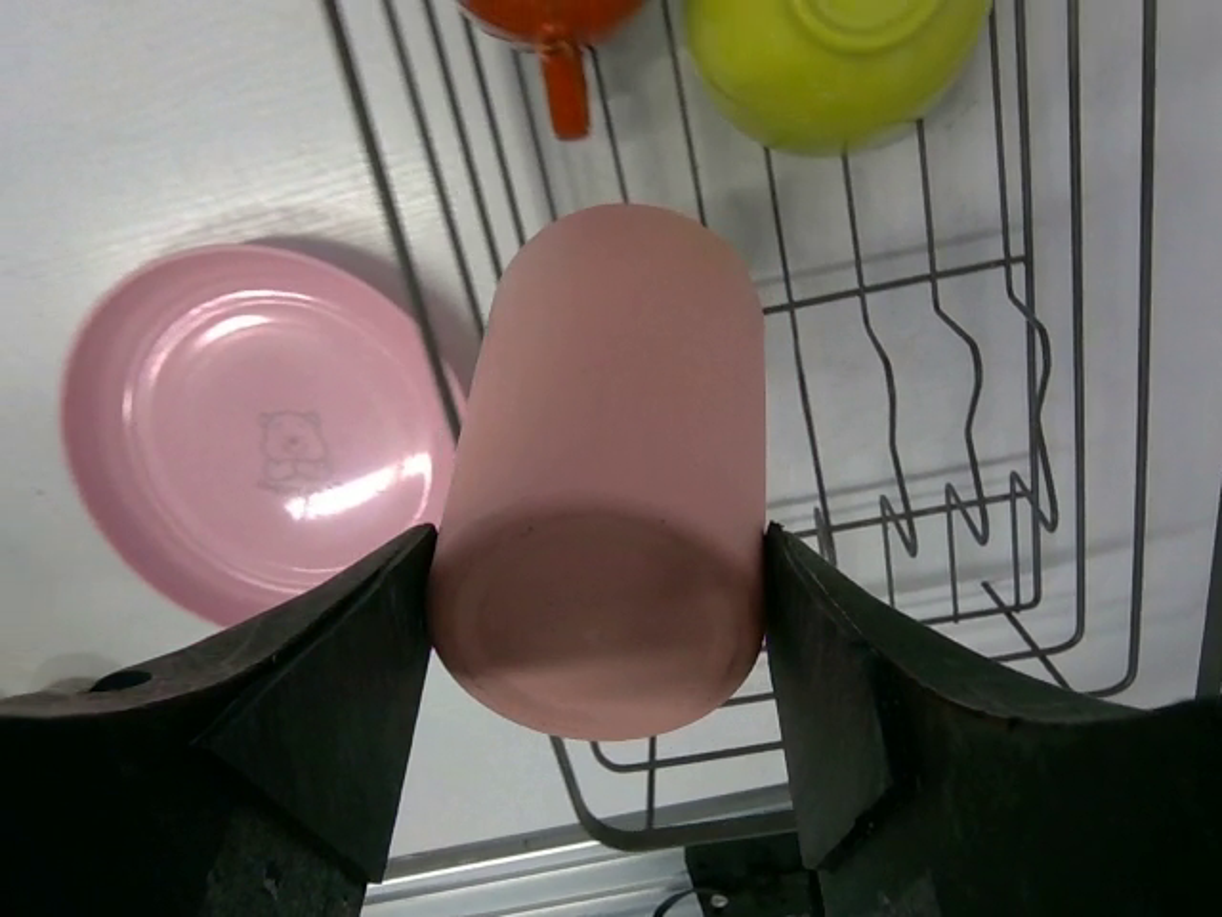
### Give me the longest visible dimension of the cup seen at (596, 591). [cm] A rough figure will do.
Approximately 11 cm.

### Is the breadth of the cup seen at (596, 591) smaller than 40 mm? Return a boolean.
False

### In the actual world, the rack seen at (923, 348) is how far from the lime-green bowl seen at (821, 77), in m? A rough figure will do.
Straight line: 0.15 m.

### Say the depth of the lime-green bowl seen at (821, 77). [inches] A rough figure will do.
10 in from the camera.

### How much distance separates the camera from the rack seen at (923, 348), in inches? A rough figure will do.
14 in from the camera.

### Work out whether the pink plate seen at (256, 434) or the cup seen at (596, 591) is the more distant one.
The pink plate, I'd say.

